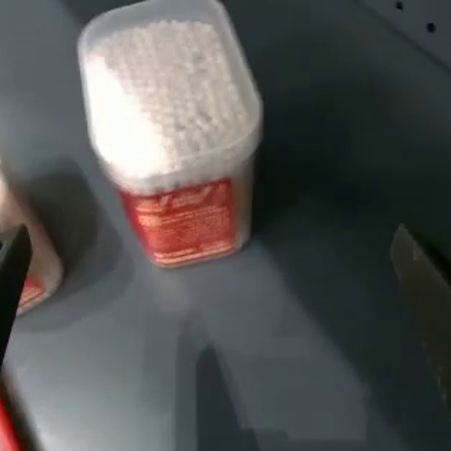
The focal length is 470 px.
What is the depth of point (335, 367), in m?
0.193
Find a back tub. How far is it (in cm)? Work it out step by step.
Pixel: (173, 129)
Edges: (94, 151), (263, 109)
Size in the image = √((263 - 94)² + (151 - 109)²) = 174 px
Physical size ≈ 6.6 cm
Depth = focal length · physical size / size in the image = 470 · 6.6 / 174 = 17.8 cm
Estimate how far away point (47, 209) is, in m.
0.268
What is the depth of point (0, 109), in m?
0.310
